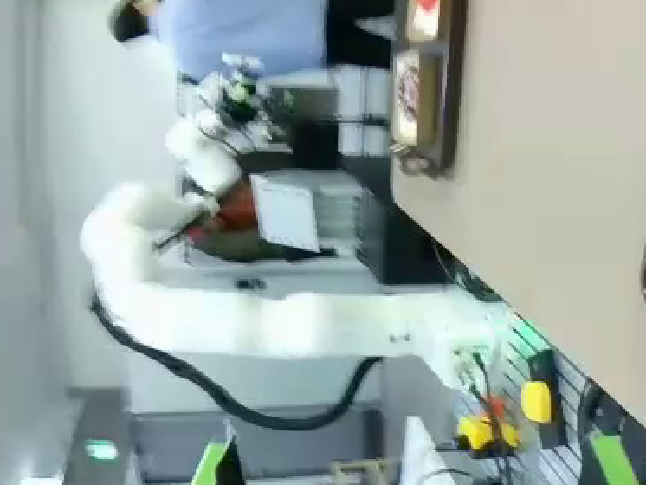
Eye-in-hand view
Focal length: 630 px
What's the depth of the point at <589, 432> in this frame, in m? approx. 0.762 metres
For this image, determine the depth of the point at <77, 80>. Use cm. approx. 396.6 centimetres
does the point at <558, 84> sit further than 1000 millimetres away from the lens no
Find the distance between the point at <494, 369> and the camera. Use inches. approx. 41.5 inches
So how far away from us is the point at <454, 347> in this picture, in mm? approx. 1075 millimetres
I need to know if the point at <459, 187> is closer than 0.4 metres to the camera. no
